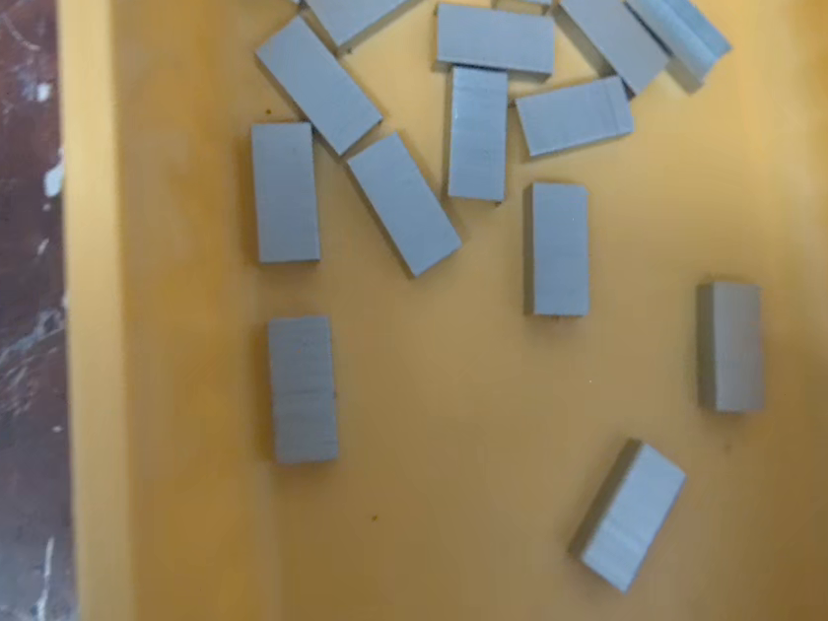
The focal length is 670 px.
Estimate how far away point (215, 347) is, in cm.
12.0
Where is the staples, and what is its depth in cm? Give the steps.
Pixel: (494, 35)
Edge pixels: (438, 32), (553, 46)
Size in pixels = sqrt((553 - 438)**2 + (46 - 32)**2) = 116 px
Actual size ~ 2.6 cm
Depth = focal length * actual size / size in pixels = 670 * 2.6 / 116 = 15.0 cm
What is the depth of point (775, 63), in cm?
16.2
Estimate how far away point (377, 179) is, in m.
0.139
